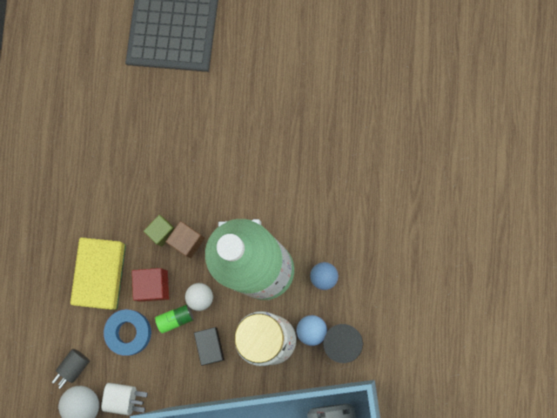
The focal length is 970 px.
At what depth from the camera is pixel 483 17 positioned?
144.6 cm

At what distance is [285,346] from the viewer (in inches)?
50.61

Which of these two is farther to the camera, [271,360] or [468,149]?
[468,149]

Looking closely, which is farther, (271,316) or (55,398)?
(55,398)

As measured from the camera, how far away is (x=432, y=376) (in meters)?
1.377

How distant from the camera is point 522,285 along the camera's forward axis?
1.382m

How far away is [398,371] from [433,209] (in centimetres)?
23.9

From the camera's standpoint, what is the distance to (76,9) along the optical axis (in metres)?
1.524

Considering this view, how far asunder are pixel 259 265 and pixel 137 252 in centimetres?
34.0

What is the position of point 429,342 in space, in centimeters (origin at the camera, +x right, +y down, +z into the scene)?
(21.6, 19.1, 138.5)

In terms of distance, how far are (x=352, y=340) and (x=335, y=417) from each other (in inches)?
4.35

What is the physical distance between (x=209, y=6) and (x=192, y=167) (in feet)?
0.815

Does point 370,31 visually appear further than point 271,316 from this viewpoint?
Yes

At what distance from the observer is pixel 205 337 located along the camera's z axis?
1404 millimetres

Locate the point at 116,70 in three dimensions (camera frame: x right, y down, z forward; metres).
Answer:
(-0.251, -0.214, 1.501)

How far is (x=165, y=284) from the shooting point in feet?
4.669

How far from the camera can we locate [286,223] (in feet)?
4.707

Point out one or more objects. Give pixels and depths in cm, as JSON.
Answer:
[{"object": "ball", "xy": [198, 296], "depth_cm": 139.4}]
